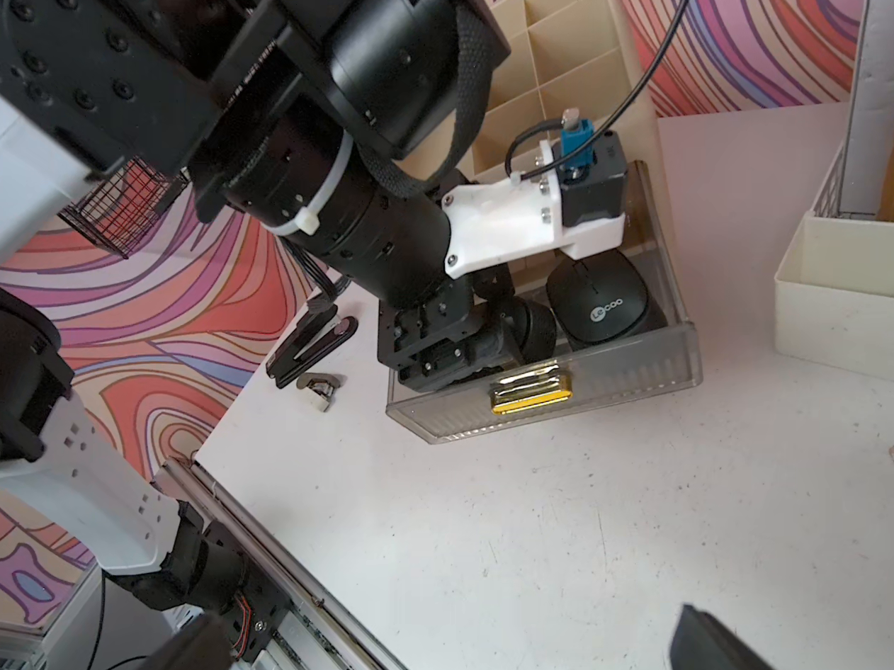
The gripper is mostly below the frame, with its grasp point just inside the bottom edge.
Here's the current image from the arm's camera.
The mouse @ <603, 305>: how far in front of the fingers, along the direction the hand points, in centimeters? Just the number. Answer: 22.6
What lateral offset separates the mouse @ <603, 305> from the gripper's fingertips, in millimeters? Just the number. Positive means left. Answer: -91
